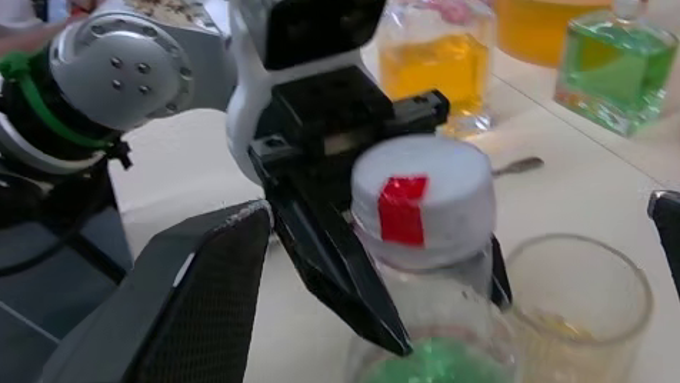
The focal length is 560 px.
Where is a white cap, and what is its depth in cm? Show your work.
Pixel: (423, 187)
Edge pixels: (353, 202), (495, 202)
Span in the image = 495 − 353 = 142 px
Actual span ≈ 4.0 cm
Depth = focal length × actual span ÷ span in the image = 560 × 4.0 ÷ 142 = 15.8 cm
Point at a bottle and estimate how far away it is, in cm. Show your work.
Pixel: (619, 59)
Edge pixels: (567, 39), (671, 67)
Span in the image = √((671 − 567)² + (67 − 39)²) = 108 px
Actual span ≈ 9.5 cm
Depth = focal length × actual span ÷ span in the image = 560 × 9.5 ÷ 108 = 49.3 cm
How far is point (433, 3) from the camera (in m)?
0.467
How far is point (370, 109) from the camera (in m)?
0.215
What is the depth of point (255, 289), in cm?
9.4
